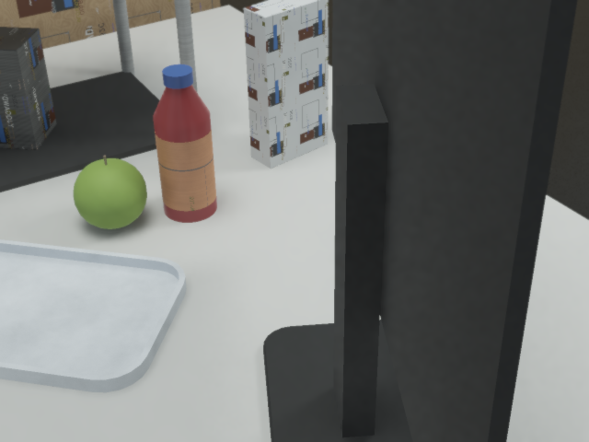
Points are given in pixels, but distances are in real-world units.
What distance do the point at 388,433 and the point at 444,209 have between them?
326mm

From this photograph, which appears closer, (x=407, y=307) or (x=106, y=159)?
(x=407, y=307)

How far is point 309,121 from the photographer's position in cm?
106.6

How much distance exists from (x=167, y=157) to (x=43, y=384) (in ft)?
0.892

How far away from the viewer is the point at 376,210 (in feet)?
1.916

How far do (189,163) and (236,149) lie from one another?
0.581 feet

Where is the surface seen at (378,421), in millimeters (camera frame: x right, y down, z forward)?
(66, 157, 711)

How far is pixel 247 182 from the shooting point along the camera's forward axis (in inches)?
40.67

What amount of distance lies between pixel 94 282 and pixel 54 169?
0.224 metres

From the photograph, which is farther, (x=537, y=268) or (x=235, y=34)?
(x=235, y=34)

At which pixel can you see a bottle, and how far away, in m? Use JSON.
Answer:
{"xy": [184, 148], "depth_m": 0.917}

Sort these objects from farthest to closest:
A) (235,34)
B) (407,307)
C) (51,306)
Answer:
(235,34)
(51,306)
(407,307)

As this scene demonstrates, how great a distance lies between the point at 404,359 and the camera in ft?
1.819

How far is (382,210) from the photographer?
0.584 meters

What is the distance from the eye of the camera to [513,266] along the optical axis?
1.058ft

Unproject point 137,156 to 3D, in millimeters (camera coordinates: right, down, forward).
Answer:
(-188, -78, 1089)

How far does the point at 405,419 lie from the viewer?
71.2cm

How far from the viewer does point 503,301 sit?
33.6cm
